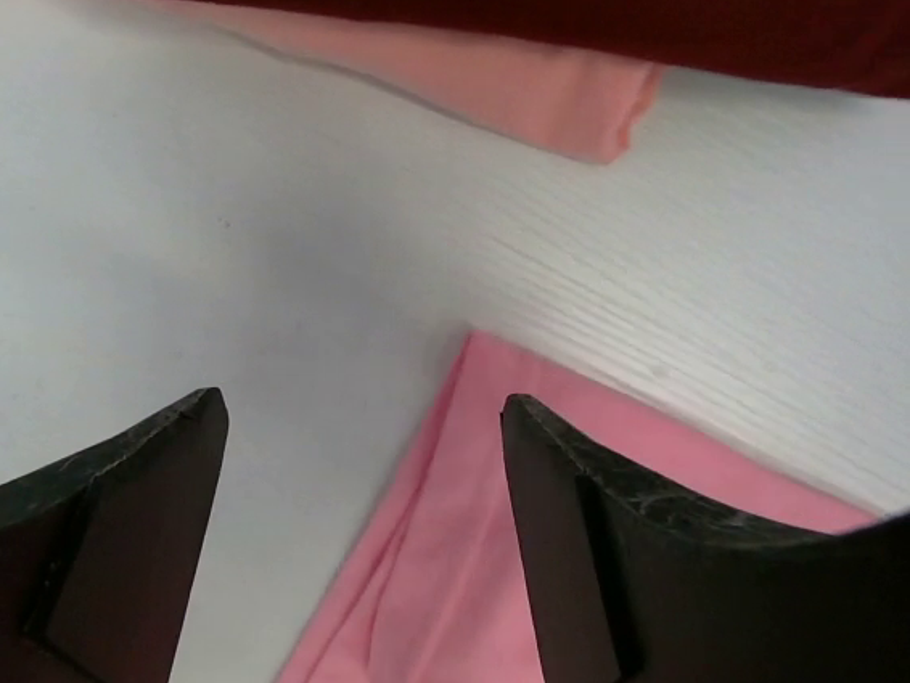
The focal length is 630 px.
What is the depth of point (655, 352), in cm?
19.4
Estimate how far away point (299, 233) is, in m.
0.203
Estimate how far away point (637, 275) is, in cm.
19.3
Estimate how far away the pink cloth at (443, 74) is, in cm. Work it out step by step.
Physical span ≈ 12.6 cm
Opposite edges: (224, 28), (639, 116)
Span in the image = sqrt((639 - 224)^2 + (116 - 28)^2) = 424 px
Depth = focal length * physical span / span in the image = 630 * 12.6 / 424 = 18.7 cm
